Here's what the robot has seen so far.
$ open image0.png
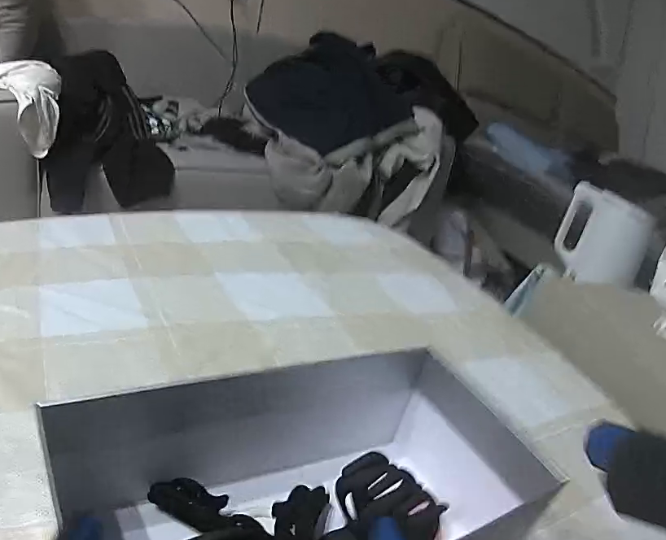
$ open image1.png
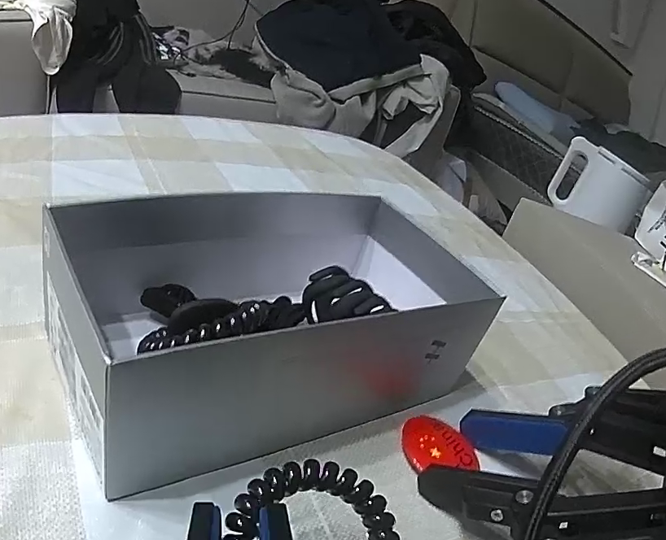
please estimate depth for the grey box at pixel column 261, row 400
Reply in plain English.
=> Approximately 16.0 cm.
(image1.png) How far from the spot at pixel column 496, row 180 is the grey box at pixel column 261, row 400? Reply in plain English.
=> approx 201.8 cm
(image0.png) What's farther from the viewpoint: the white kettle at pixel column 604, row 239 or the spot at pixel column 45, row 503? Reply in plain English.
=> Probably the white kettle at pixel column 604, row 239.
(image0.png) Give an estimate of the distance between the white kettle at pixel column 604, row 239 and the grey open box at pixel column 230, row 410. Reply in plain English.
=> They're about 92.1 cm apart.
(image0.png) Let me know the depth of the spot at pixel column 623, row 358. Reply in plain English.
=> Depth: 40.2 cm.
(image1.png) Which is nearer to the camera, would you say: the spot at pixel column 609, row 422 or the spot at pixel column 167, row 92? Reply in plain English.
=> The spot at pixel column 609, row 422 is closer to the camera.
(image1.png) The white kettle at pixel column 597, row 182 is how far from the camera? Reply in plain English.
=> Roughly 91.4 cm from the viewpoint.
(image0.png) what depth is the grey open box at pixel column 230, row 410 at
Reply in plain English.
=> Close to 18.7 cm.
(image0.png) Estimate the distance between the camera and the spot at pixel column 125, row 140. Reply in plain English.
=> 108.7 cm.
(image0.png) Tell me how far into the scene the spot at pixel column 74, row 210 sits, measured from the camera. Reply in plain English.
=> Roughly 94.7 cm.
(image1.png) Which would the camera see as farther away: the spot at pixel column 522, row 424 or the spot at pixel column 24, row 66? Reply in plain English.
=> My answer is the spot at pixel column 24, row 66.
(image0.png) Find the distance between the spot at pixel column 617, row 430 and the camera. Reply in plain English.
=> The camera is 16.6 cm from the spot at pixel column 617, row 430.
